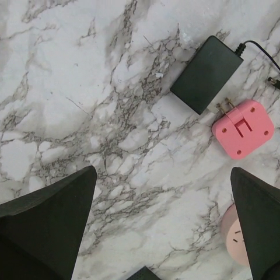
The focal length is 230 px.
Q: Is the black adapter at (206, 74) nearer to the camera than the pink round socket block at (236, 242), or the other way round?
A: The black adapter
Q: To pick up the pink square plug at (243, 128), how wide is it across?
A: 6.4 cm
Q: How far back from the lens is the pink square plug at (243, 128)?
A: 27.1 cm
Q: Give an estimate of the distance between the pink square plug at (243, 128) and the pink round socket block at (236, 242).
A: 15.5 cm
